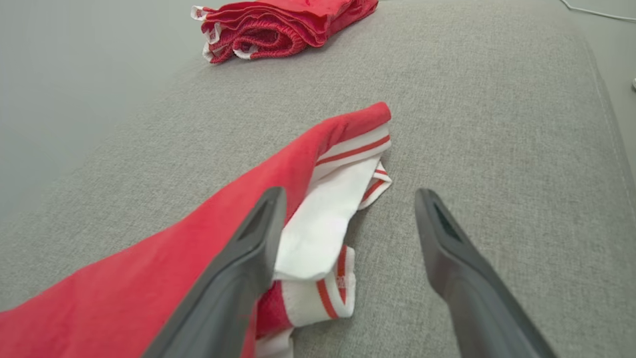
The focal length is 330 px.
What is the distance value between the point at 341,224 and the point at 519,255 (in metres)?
0.09

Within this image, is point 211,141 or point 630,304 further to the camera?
point 211,141

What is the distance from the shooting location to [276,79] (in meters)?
0.32

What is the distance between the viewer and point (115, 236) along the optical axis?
0.21 meters

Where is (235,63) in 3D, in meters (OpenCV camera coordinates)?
(-0.095, -0.133, 0.380)

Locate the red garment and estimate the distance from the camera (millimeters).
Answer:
(80,325), 134 millimeters

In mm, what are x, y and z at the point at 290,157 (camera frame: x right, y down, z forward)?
(-13, -11, 159)

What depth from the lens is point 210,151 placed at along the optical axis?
25.6 cm

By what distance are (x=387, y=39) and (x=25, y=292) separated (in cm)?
35.8

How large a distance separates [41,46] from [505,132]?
26.34 inches

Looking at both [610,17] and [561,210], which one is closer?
[561,210]

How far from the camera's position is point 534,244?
0.16 metres

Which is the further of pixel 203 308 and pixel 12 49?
pixel 12 49

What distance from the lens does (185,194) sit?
22.6 cm

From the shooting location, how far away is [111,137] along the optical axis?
0.33m

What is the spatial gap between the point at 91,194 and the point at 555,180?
32.5cm

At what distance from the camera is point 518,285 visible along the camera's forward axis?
5.73 inches

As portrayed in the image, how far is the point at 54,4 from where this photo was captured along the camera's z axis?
52.9 centimetres
